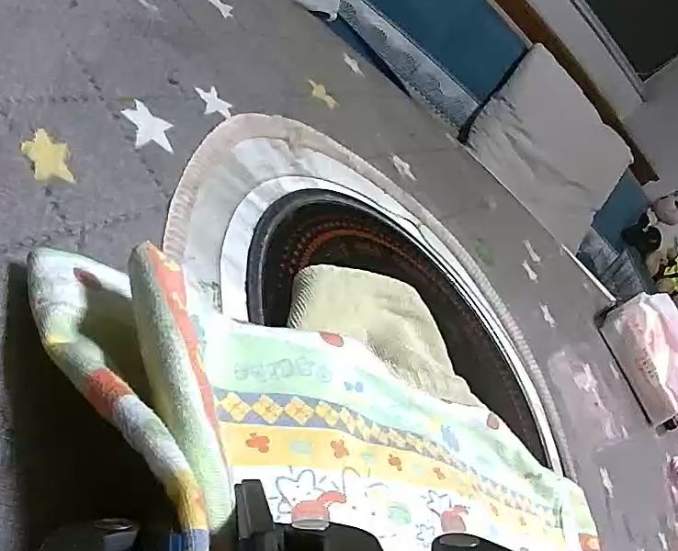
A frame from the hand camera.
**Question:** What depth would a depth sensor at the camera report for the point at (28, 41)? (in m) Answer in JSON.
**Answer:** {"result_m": 0.243}

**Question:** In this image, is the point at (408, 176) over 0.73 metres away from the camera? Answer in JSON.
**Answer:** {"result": false}

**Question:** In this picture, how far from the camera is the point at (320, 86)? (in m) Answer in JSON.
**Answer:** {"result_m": 0.447}

